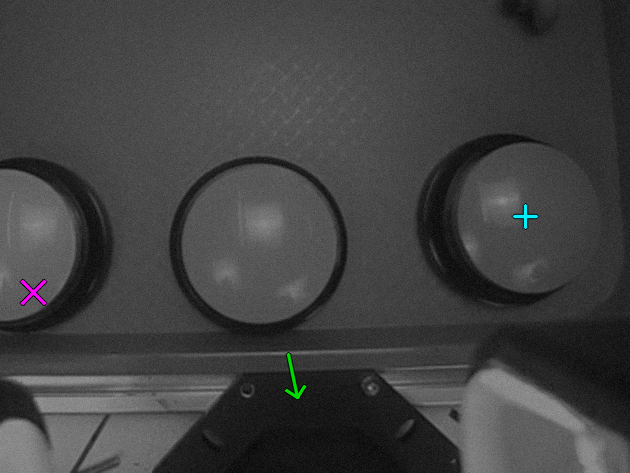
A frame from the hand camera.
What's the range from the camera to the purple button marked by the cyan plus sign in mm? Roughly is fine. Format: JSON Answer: {"answer_mm": 272}
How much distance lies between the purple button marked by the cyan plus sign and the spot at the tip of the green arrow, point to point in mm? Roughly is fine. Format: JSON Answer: {"answer_mm": 138}
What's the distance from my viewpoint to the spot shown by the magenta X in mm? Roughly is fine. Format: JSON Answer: {"answer_mm": 250}
